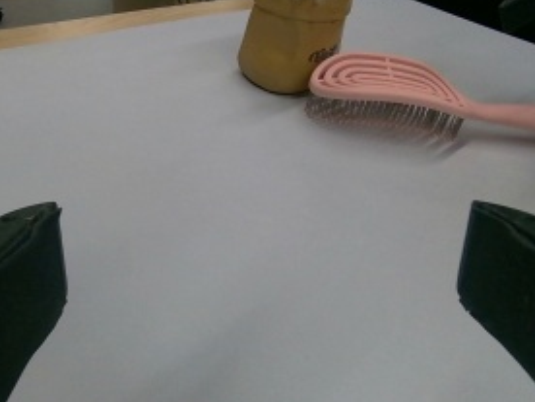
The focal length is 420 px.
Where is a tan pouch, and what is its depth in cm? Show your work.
Position in the image: (293, 37)
Edges: (248, 19), (338, 44)
Span in pixels = √((338 - 248)² + (44 - 19)²) = 93 px
Actual span ≈ 7.4 cm
Depth = focal length × actual span / span in pixels = 420 × 7.4 / 93 = 33.4 cm
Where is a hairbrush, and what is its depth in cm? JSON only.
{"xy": [380, 90], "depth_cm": 29.7}
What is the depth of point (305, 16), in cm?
30.3
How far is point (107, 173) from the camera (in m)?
0.246
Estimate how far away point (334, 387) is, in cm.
16.3
